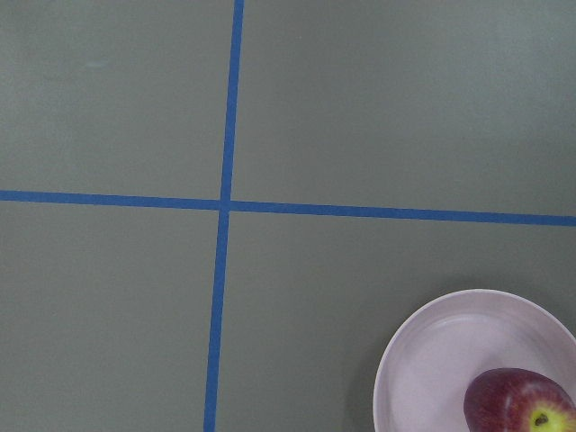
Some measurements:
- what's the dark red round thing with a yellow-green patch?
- looks like an apple
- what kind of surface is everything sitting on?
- It's a plain grey surface marked with blue lines that cross.
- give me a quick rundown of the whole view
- A grey surface is split into four parts by two crossing blue lines. At the lower right there's a pale pink plate, partly cut off by the frame, with a dark red apple on it. The rest of the surface is empty.
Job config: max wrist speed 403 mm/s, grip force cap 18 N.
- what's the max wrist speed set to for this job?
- The max wrist speed is set to 403 mm/s.
- what is distance of the plate at (432,361) to the camera
- 37.7 cm
